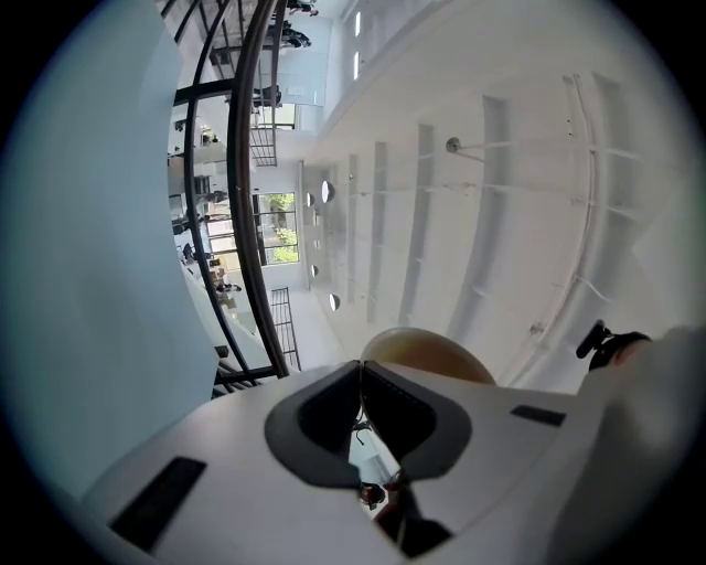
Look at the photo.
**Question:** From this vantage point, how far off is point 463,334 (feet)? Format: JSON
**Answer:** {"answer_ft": 8.8}

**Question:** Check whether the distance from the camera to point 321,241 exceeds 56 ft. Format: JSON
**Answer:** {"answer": false}

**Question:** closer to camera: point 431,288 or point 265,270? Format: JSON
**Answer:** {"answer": "point 431,288"}

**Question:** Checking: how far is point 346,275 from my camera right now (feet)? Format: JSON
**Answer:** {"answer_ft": 21.6}

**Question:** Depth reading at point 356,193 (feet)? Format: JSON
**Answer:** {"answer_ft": 17.1}

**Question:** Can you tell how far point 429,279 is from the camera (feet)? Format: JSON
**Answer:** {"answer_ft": 11.3}

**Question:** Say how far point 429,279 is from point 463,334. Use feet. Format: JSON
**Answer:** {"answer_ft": 4.4}

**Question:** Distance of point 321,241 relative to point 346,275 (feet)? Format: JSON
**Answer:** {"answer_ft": 7.0}

